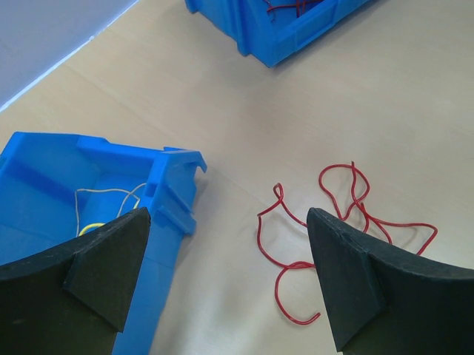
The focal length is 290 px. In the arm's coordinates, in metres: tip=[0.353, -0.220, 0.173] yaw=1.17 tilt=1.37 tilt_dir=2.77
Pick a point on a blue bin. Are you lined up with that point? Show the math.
Blue bin: pixel (45, 166)
Going straight down, the gripper lands at: (256, 269)
Gap right in the image ≈ -0.197 m
Gap up in the image ≈ 0.090 m
Image right, in the arm's axes = (cos(yaw), sin(yaw)) = (cos(1.17), sin(1.17)) = (0.390, 0.921)
Image up, in the arm's axes = (-sin(yaw), cos(yaw)) = (-0.921, 0.390)
Move = gap right * image right + gap up * image up = -0.197 * (0.390, 0.921) + 0.090 * (-0.921, 0.390) = (-0.160, -0.146) m
Goal = tip + move = (0.353, -0.220) + (-0.160, -0.146) = (0.193, -0.366) m
Distance to move = sqrt((-0.160)^2 + (-0.146)^2) = 0.217 m
Lined up (within 0.02 m)? 0.217 >= 0.02, so no
